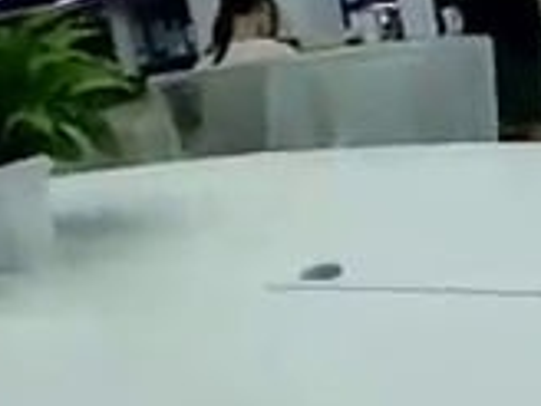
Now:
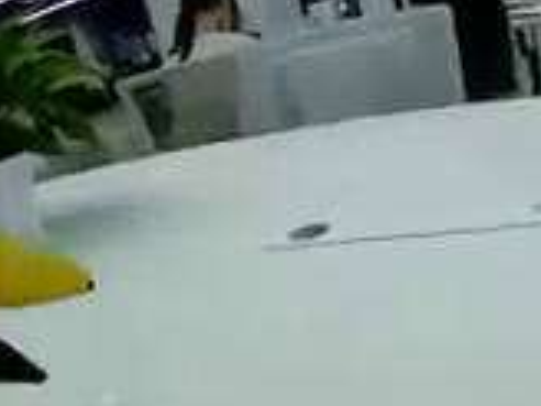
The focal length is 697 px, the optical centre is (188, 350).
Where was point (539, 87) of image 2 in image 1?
out of view
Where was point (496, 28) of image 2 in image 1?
[536, 59]
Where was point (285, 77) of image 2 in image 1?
[318, 91]
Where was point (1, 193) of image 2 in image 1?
[13, 192]
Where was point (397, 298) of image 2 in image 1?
[401, 363]
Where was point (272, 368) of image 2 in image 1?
out of view
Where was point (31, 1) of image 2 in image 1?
out of view
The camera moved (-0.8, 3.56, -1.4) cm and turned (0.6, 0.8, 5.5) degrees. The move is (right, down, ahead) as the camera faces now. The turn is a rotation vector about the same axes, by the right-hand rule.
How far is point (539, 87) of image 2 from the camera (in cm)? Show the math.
Same point in image 1: out of view, so can't triangulate
Depth by eye: about 253.9 cm
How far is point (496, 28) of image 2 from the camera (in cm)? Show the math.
Same point in image 1: (536, 59)
Lens distortion: too large to triangulate
Depth by eye: about 232.3 cm
